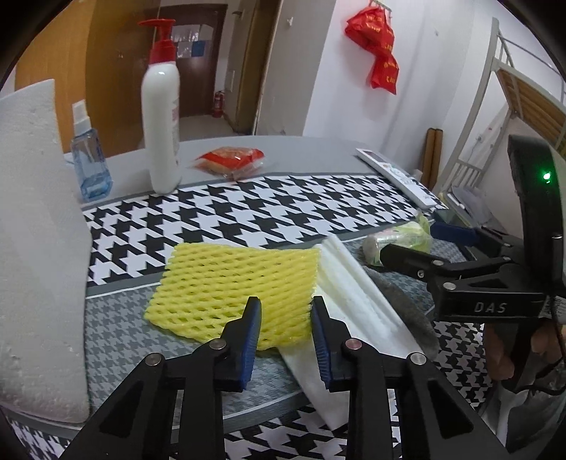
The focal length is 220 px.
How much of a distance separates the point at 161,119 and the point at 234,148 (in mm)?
124

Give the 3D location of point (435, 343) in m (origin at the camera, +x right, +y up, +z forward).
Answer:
(0.100, -0.065, 0.109)

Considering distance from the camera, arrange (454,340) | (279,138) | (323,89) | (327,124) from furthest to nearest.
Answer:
(327,124) > (323,89) > (279,138) > (454,340)

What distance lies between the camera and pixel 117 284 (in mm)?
134

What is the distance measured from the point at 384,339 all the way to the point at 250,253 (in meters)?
0.109

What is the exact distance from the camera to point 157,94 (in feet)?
0.452

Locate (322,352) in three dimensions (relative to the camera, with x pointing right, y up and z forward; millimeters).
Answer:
(16, -44, 81)

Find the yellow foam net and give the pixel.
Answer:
(234, 288)

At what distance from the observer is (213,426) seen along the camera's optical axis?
40mm

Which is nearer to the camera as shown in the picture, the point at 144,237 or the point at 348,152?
the point at 144,237

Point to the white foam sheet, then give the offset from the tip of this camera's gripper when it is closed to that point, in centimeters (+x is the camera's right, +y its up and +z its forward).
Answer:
[348, 283], offset (4.3, 1.0, 1.0)

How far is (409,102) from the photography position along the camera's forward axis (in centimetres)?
124.4

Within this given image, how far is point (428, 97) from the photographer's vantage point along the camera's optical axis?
49.14 inches

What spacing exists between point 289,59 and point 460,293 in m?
1.668

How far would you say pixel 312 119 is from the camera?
45.39 inches

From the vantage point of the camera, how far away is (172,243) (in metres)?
0.174

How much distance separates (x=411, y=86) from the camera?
1.129 meters

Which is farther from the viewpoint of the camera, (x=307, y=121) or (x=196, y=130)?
(x=196, y=130)

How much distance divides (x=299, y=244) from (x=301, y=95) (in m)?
1.300
